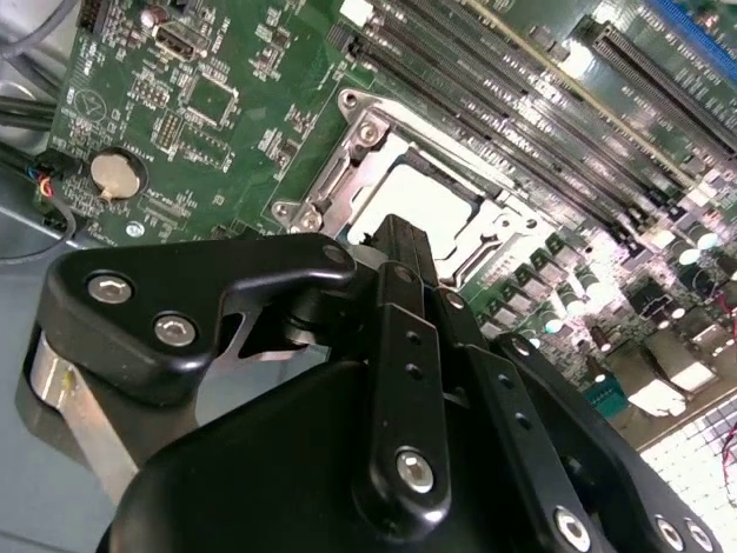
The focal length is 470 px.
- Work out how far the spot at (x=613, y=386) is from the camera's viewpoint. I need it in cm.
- About 25.4cm.
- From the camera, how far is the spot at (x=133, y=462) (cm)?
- About 6.2cm.
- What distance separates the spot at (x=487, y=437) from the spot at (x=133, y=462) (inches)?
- About 2.2in.
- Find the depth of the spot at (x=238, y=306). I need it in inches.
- About 3.6in.
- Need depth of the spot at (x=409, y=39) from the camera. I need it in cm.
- About 16.3cm.
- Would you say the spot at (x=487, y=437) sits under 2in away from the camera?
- No.
